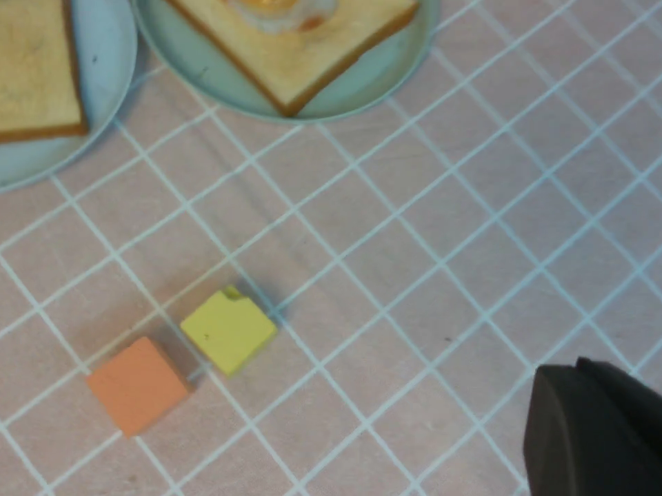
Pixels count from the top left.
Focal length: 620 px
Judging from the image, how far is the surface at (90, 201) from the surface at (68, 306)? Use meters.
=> around 0.067 meters
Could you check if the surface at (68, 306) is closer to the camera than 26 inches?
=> yes
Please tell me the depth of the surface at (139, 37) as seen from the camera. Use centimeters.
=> around 41.8 centimeters
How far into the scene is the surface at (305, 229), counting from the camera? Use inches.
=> around 15.6 inches
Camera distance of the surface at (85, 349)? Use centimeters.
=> around 34.7 centimeters
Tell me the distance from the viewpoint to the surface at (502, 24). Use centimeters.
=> around 49.0 centimeters
